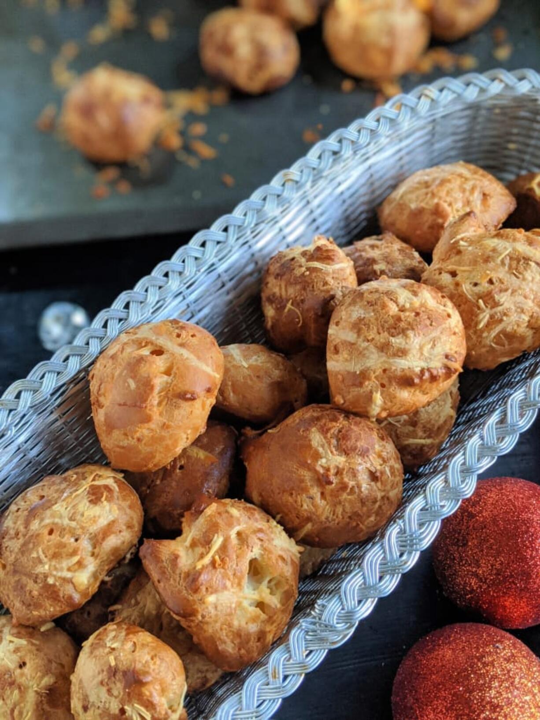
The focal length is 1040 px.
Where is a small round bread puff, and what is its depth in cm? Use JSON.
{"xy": [227, 580], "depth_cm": 31.1}
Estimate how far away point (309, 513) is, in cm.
32.7
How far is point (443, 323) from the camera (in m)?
0.326
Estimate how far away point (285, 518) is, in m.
0.332
